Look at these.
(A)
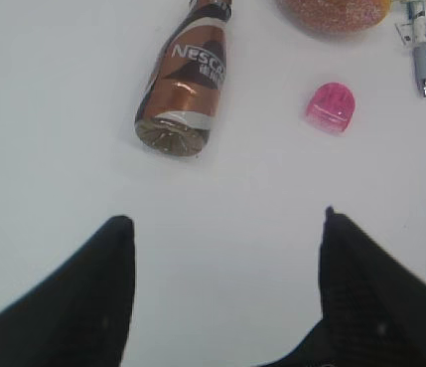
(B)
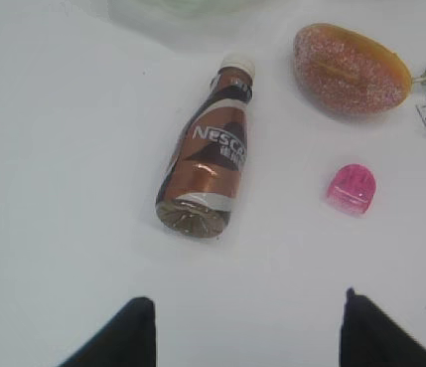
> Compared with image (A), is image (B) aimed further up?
Yes.
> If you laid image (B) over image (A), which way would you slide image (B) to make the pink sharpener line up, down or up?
Up.
